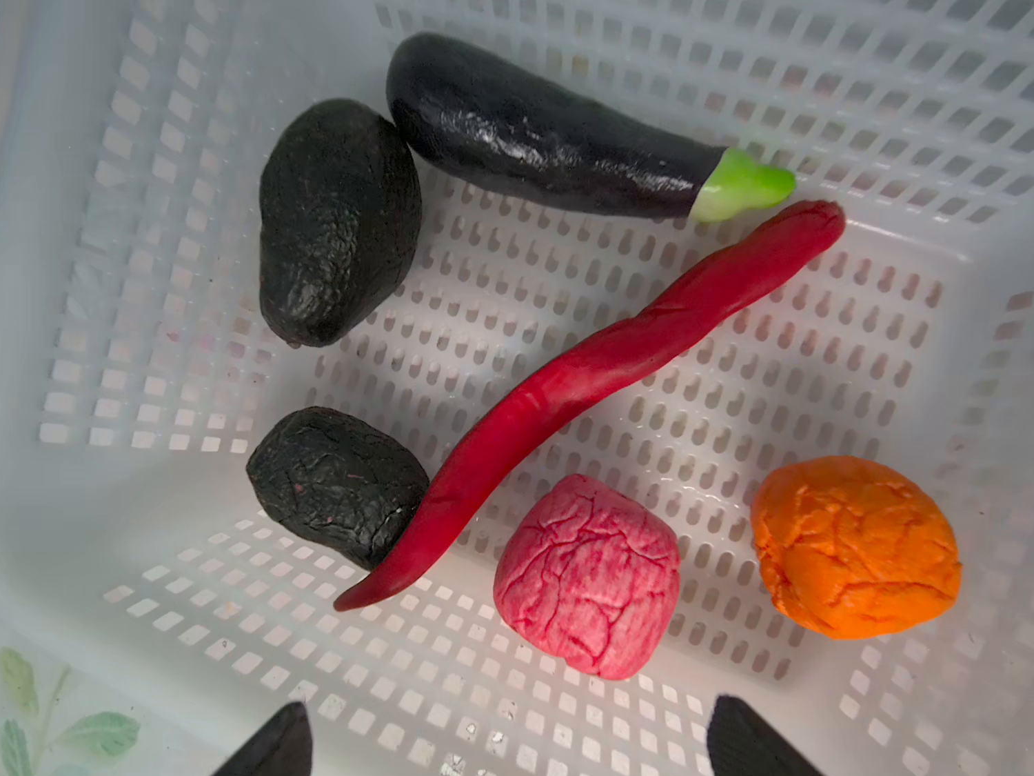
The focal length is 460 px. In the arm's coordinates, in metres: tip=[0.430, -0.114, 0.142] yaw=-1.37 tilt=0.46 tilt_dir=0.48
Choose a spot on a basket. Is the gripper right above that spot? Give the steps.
Basket: at (44, 503)
Going straight down, the gripper lands at: (530, 607)
Error right in the picture ≈ -0.164 m
Error up in the picture ≈ 0.035 m
Picture right, in the arm's axes = (cos(yaw), sin(yaw)) = (cos(-1.37), sin(-1.37)) = (0.199, -0.980)
Picture up, in the arm's axes = (-sin(yaw), cos(yaw)) = (0.980, 0.199)
Move = error right · picture right + error up · picture up = -0.164 · (0.199, -0.980) + 0.035 · (0.980, 0.199) = (0.002, 0.168) m
Goal = tip + move = (0.430, -0.114) + (0.002, 0.168) = (0.432, 0.054) m
Distance to move = √(0.002² + 0.168²) = 0.168 m
Lined up (within 0.02 m)? 0.168 ≥ 0.02, so no
